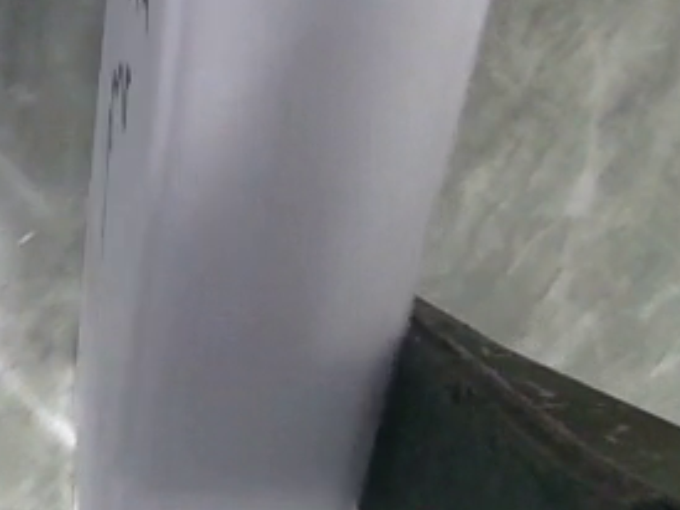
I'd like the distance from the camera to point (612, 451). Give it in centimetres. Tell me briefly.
9.3 cm from the camera.
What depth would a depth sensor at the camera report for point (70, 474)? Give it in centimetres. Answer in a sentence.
I'd estimate 22.9 cm.
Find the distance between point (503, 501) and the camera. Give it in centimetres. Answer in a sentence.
The camera is 10.1 cm from point (503, 501).
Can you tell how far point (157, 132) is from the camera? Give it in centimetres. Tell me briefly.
10.3 cm, roughly.
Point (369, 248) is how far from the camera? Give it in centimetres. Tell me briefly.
About 11.2 cm.
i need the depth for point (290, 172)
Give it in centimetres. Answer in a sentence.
The camera is 10.5 cm from point (290, 172).
